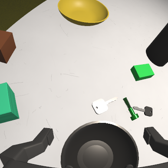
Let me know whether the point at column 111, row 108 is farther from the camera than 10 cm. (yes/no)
Yes.
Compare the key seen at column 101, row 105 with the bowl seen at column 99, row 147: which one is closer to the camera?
bowl
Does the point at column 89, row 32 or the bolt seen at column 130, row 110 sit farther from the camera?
point at column 89, row 32
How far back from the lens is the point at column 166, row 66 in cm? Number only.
31.5
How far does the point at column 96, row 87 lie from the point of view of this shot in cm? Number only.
24.4
